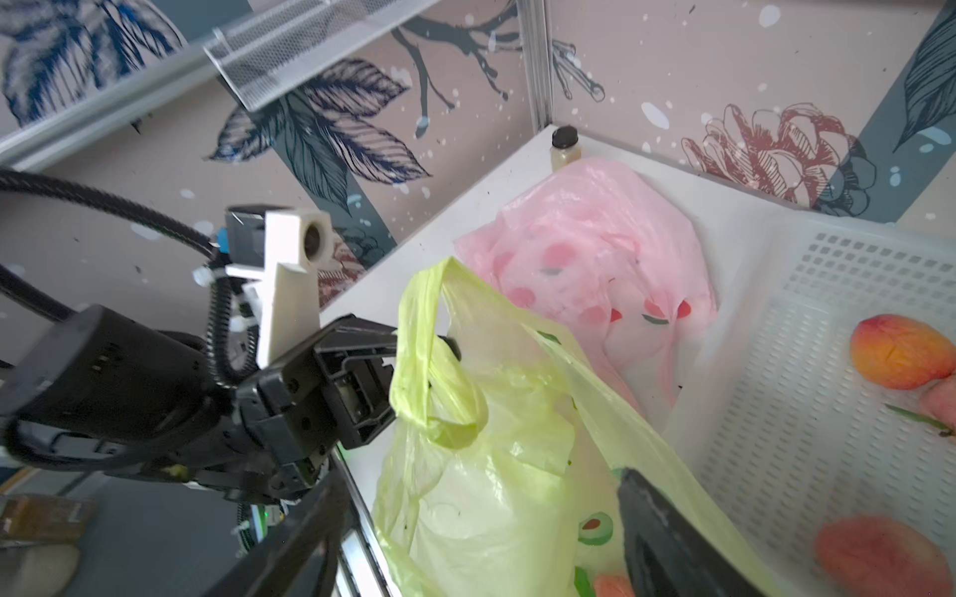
**gripper to the white perforated plastic basket at (798, 450): go left or go right?**
Right

**gripper to the wrinkled orange-red peach at (861, 548): go left or go right?**
Right

**How far ahead of the fingertips, along the gripper's axis, is the wrinkled orange-red peach at (861, 548)? A rough figure will do.**
9 cm

**What is the remaining forward travel for the fingers to reach the white perforated plastic basket at (798, 450)? A rough figure will do.**
18 cm

